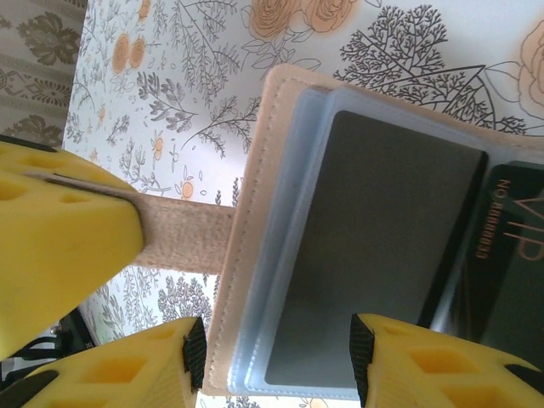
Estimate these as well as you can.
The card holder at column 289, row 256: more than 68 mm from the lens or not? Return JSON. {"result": true}
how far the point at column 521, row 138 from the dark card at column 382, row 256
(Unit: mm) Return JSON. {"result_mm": 59}
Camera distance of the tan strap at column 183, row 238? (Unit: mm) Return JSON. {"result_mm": 92}
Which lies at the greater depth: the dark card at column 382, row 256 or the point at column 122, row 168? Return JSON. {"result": "point at column 122, row 168"}
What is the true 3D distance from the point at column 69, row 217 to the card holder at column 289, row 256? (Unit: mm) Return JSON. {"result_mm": 54}
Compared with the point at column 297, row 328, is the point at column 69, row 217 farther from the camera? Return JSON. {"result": false}
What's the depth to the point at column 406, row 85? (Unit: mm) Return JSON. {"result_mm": 130}
